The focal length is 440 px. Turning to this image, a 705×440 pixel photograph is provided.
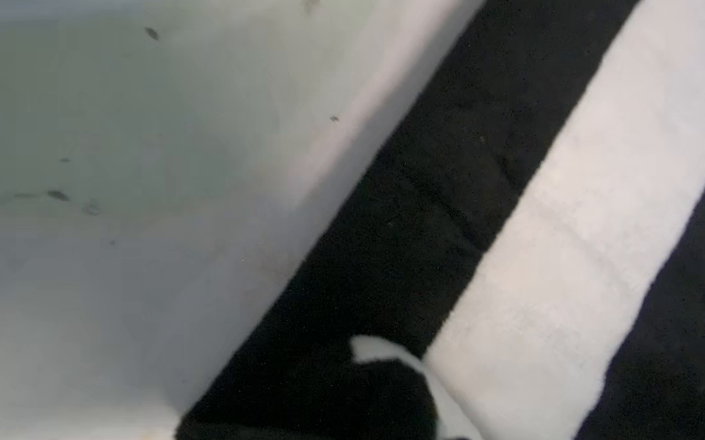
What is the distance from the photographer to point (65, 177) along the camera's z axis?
4.46 inches

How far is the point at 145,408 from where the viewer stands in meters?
0.12

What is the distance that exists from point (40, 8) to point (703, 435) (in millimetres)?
250

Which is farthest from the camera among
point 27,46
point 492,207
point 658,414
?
point 658,414

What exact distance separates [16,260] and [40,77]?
4.5 centimetres

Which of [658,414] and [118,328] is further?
[658,414]

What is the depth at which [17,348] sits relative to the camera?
11.4cm

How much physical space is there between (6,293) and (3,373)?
1.9 cm

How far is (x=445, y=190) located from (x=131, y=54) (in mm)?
96

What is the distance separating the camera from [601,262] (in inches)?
5.97

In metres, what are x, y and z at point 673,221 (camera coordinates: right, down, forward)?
(0.114, 0.000, 0.160)

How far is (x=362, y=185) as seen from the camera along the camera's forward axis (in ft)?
0.42

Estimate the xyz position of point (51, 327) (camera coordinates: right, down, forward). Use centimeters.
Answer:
(-7.9, 2.6, 11.5)

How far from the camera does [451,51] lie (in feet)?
0.44

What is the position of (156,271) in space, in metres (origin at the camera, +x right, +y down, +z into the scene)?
(-0.054, 0.013, 0.121)

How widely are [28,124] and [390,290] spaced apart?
0.348ft

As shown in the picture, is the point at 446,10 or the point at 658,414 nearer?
the point at 446,10

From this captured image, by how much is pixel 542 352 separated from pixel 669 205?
0.228 ft

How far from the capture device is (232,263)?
12.6 centimetres

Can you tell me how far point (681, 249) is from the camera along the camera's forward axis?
0.16 metres

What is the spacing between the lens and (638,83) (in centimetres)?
15.3

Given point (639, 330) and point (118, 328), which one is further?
point (639, 330)

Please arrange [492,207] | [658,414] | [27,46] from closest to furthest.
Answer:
[27,46] → [492,207] → [658,414]
